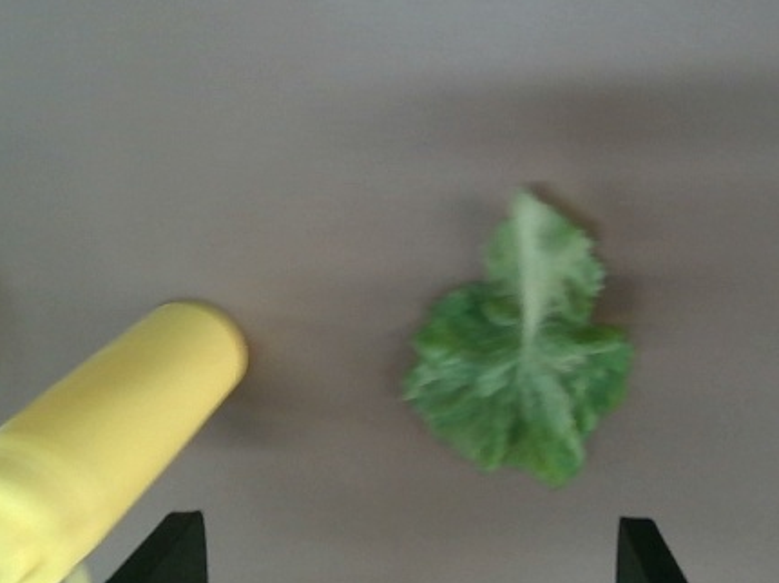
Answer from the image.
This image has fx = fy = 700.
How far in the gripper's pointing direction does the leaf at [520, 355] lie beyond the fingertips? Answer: ~20.7cm
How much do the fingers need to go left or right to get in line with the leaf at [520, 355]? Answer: 4.2cm to the right
